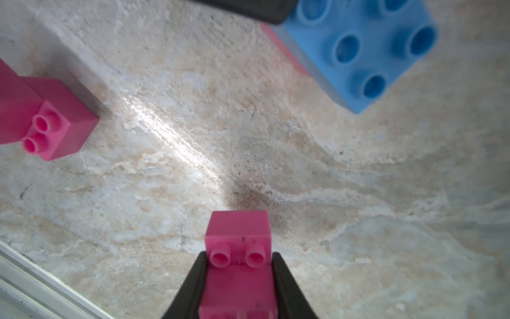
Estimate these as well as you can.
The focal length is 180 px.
In this wrist-camera shot, is the red stepped lego assembly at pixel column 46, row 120 to the right or the left of the blue brick at pixel column 356, row 42?
Left.

To reach the red stepped lego assembly, does the pink square brick at pixel column 238, row 234 need to go left or right, judging by the image?
Left.

In this photo, which way must the pink square brick at pixel column 238, row 234 travel vertically to reach the red stepped lego assembly: up or down?
Up.

Does moving the blue brick at pixel column 356, row 42 to where the red stepped lego assembly is mean moving it farther from the camera or closer to the camera?
Farther.

Considering only vertical motion in the image, which direction moves the gripper toward the blue brick at pixel column 356, row 42?
Up.

